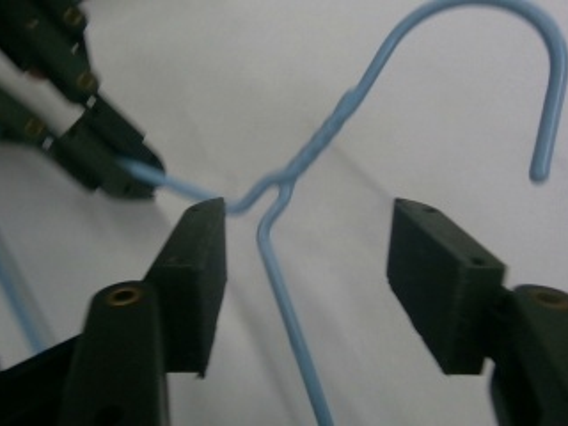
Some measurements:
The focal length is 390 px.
Question: Hey, which is nearer the camera, point column 448, row 176 or point column 48, row 339?
Answer: Point column 48, row 339

Question: Camera-to-point column 2, row 91 range?
Answer: 123 millimetres

Question: How far is point column 489, row 126 from me, looking through this camera?
Answer: 202 millimetres

Question: Is point column 373, row 212 less than 80 millimetres from the camera? (yes/no)
Answer: No

Question: Find the depth of point column 277, row 215.
Answer: 182 millimetres

Question: Between point column 489, row 126 and point column 48, row 339, what's the distance?
Answer: 231 millimetres

Question: How far away does point column 339, row 286 sit from the point where this was shot?
Answer: 166 millimetres

Question: Point column 277, row 215 to point column 448, row 176, how far?
Answer: 85 millimetres

